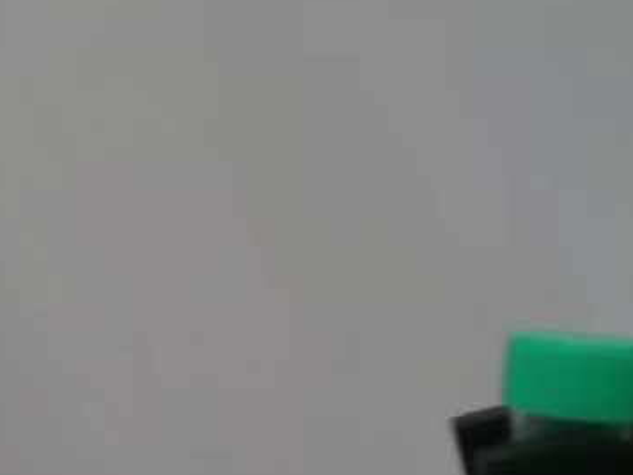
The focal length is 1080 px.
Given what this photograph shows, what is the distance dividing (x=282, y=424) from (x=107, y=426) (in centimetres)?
7.0

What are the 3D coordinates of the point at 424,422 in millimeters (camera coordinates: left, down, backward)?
(-43, 75, -438)

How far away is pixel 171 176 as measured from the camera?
15.21 inches

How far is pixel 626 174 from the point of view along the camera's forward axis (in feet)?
1.66

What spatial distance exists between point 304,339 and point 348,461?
0.05 metres

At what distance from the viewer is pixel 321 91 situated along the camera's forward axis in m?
0.42

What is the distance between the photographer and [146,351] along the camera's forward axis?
0.38 m

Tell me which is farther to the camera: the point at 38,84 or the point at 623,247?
the point at 623,247

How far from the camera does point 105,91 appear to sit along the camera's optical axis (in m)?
0.38

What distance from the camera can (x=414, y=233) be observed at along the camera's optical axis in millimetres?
442

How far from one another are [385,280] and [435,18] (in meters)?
0.11

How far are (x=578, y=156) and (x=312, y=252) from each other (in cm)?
14.4

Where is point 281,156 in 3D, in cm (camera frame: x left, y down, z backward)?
(1.3, -3.1, -41.1)

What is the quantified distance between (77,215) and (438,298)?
0.16 meters

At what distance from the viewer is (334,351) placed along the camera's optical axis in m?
0.42

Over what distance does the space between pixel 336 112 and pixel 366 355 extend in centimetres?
9.6

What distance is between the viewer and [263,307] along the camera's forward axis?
403 millimetres

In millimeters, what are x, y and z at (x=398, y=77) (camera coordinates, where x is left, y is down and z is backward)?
(-33, -65, -443)

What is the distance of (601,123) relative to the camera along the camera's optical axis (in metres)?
0.50
